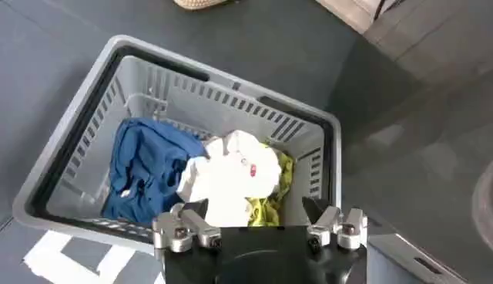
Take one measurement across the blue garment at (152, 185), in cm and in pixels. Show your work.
Actual span ≈ 19.9 cm
Edges: (146, 223), (164, 122)
Span in pixels = sqrt((164 - 146)^2 + (223 - 122)^2) = 103 px
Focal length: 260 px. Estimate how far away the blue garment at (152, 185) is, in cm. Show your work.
Depth = focal length * actual span / span in pixels = 260 * 19.9 / 103 = 50.2 cm
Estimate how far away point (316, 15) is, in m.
1.061
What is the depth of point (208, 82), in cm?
46.9
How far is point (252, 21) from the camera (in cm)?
91.4
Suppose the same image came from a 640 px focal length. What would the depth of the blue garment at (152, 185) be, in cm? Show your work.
Depth = focal length * actual span / span in pixels = 640 * 19.9 / 103 = 123.7 cm
